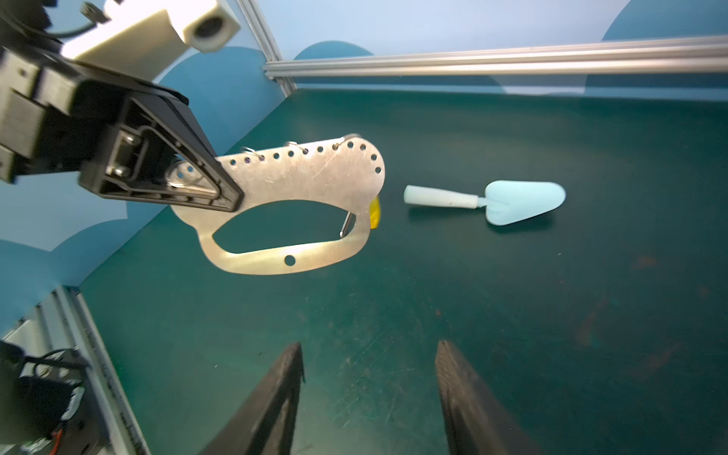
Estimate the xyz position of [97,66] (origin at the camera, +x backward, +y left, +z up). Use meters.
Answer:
(-0.132, 0.140, 0.068)

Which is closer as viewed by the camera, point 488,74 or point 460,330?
point 460,330

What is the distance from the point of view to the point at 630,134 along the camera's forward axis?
363mm

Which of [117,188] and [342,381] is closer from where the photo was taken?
[117,188]

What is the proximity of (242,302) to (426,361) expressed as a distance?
270 millimetres

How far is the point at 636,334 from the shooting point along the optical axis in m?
0.232

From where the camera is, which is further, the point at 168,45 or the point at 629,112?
the point at 629,112

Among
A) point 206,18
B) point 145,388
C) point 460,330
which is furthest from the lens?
point 145,388

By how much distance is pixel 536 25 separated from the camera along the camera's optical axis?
42.9 cm

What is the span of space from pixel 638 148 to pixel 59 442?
2.700 ft

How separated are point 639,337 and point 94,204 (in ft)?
2.906

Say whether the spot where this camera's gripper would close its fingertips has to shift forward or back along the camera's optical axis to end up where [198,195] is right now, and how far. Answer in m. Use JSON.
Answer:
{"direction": "forward", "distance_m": 0.070}

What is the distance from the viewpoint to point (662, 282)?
249 mm

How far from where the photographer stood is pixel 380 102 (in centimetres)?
62.4

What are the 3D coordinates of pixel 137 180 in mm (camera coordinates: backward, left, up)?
(-160, 144, 16)

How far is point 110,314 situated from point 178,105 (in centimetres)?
49.0

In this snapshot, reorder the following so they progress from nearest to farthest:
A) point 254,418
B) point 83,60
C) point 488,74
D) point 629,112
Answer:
point 254,418 < point 83,60 < point 629,112 < point 488,74

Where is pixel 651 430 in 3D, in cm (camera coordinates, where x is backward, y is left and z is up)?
(-19.6, -21.8, -16.1)

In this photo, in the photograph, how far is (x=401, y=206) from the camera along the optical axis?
40.5 cm

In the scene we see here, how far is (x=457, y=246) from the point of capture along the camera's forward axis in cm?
33.5

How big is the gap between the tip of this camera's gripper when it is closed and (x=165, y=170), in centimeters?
16.5

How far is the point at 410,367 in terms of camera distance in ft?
0.875

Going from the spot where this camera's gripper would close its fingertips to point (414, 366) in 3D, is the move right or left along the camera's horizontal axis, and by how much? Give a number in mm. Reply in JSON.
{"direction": "right", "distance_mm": 52}

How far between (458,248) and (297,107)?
615mm

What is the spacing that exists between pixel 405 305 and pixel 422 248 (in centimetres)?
7.7

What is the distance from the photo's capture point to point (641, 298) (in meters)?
0.246

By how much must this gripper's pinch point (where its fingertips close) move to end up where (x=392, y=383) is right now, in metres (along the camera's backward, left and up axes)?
(-0.169, -0.028, -0.120)
